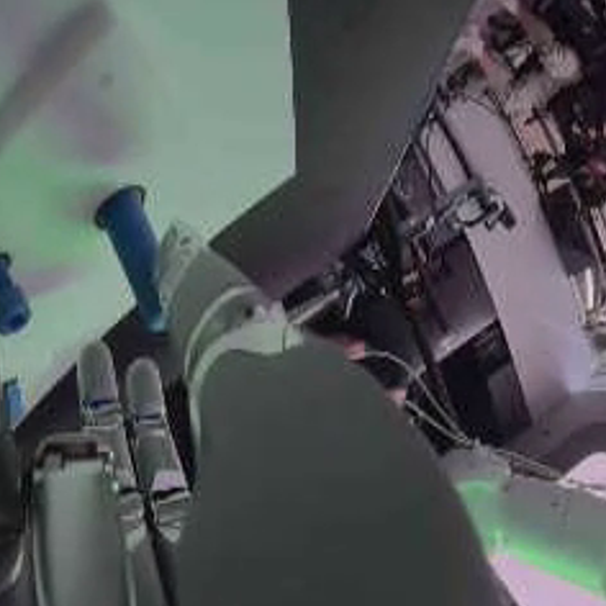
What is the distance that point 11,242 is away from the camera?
0.087 m

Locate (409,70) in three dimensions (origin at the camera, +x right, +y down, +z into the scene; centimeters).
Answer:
(6.8, -11.7, 20.3)

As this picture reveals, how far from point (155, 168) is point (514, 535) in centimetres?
48.3

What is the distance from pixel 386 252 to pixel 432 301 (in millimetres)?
790

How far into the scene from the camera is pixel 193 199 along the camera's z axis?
16.3 centimetres

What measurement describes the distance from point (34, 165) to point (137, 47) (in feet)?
0.125

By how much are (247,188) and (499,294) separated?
2823 mm

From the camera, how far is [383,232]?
61.0 centimetres

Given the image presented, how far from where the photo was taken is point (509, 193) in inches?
96.12

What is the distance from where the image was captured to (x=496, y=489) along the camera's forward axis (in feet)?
1.268

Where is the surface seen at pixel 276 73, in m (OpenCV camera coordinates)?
(-0.008, -0.075, 0.133)

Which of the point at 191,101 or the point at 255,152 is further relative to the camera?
the point at 255,152

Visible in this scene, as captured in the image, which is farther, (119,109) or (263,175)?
(263,175)

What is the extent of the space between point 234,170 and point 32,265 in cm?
10.2

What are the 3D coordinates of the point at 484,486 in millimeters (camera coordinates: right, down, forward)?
(243, 173, 393)

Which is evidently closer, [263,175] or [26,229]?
[26,229]

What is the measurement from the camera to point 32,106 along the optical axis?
0.066 meters

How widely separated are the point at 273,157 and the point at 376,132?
0.107 meters

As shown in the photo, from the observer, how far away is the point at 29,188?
8.0 centimetres

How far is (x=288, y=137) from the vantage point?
0.183 meters

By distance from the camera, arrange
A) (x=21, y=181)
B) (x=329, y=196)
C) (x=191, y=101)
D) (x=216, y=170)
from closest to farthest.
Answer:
(x=21, y=181)
(x=191, y=101)
(x=216, y=170)
(x=329, y=196)

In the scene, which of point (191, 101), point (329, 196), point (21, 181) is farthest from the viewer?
point (329, 196)

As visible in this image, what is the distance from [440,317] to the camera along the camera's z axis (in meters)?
1.324
